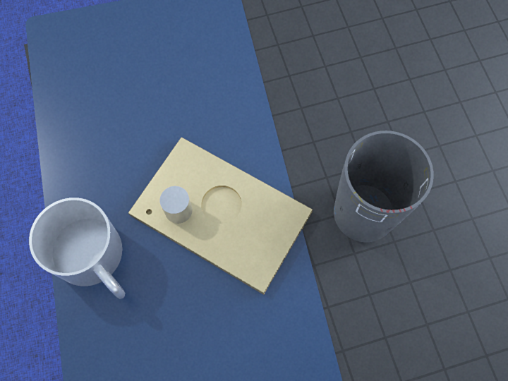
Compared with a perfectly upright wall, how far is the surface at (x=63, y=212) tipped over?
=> 2°
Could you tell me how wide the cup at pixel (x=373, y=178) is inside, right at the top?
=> 3.4 inches
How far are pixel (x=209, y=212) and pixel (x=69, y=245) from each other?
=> 6.9 inches
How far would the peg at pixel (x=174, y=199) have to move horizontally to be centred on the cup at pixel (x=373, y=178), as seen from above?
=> 9.2 inches
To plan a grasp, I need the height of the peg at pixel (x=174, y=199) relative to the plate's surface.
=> 1.6 inches
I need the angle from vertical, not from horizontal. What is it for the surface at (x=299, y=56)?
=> 90°
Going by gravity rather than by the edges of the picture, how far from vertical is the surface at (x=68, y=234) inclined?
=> 90°
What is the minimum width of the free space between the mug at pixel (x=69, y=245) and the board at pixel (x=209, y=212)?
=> 1.0 inches
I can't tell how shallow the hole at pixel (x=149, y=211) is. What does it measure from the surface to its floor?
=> 0.3 inches
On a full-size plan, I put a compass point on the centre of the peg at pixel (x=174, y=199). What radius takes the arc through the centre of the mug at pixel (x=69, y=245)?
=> 4.8 inches
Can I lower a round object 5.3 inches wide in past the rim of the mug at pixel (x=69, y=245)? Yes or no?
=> no
